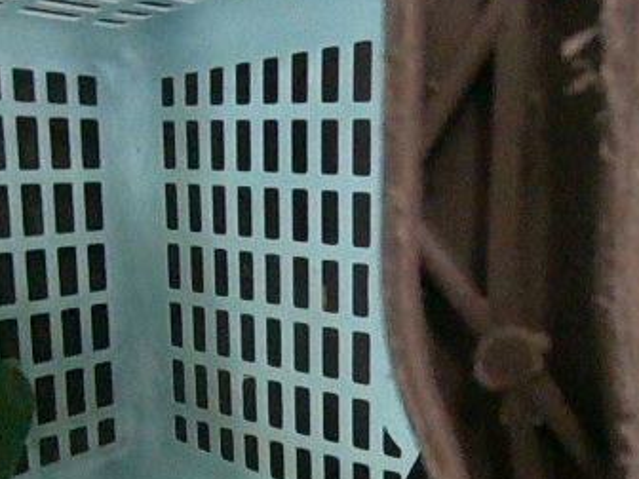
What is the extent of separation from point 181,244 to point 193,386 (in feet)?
0.214

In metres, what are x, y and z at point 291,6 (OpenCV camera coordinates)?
(-0.009, -0.084, 0.284)

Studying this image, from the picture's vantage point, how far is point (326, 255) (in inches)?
11.67

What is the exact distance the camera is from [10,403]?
1.016 ft

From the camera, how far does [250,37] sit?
0.300 meters

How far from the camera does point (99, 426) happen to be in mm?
365

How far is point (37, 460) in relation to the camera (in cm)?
34.2

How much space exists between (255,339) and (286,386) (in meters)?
0.024

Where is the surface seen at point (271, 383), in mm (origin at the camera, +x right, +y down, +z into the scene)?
(-20, 60, 322)

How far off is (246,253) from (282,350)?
0.043 metres

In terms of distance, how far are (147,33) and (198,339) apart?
0.131 metres

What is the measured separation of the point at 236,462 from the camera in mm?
341

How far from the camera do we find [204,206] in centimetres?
33.3

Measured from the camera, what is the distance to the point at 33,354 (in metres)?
0.341

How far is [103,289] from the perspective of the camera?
0.359 metres

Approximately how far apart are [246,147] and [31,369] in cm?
13.3

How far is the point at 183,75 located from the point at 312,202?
81mm

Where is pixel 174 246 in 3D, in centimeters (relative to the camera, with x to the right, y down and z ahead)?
(-6.4, 0.3, 35.0)
